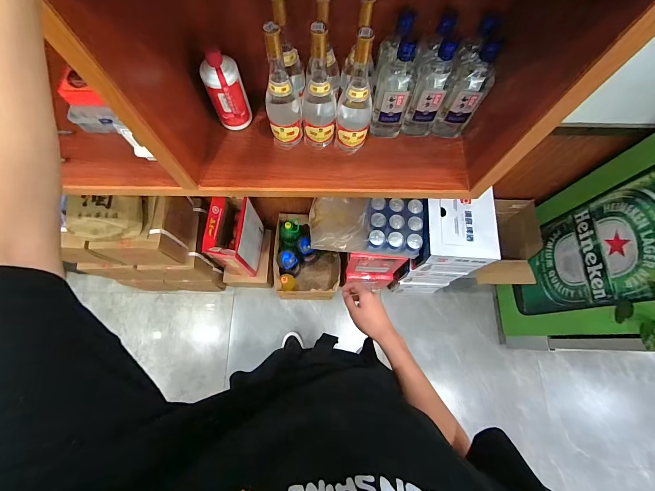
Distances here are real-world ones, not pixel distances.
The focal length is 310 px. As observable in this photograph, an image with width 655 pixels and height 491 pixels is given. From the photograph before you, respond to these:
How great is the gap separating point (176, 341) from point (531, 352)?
1827mm

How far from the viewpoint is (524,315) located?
141.5 cm

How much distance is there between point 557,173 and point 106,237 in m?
1.60

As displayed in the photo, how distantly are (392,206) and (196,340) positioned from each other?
1.22 meters

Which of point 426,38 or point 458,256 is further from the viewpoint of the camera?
point 458,256

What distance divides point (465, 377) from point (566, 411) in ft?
1.54

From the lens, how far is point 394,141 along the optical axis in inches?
29.53

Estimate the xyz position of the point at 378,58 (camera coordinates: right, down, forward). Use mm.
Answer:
(103, -379, 626)

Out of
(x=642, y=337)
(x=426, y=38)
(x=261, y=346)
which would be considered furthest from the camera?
(x=261, y=346)

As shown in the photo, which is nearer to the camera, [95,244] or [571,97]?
[571,97]

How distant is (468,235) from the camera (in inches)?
42.03

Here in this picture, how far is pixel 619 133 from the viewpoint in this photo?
96.2cm

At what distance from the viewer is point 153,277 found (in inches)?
55.56

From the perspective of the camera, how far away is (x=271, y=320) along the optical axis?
1626mm

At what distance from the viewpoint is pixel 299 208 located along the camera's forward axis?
145.7cm

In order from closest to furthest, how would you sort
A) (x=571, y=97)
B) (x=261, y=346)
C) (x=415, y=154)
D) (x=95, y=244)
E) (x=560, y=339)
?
(x=571, y=97) → (x=415, y=154) → (x=95, y=244) → (x=560, y=339) → (x=261, y=346)

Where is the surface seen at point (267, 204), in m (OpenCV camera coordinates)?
(-0.275, -0.190, 1.418)

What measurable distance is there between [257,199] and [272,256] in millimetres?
284

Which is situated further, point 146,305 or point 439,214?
point 146,305

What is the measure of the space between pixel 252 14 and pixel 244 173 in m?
0.31

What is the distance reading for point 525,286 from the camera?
1.39 metres

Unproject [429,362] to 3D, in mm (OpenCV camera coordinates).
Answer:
(546, 631, 1660)

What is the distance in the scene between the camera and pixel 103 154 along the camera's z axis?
74.8 cm
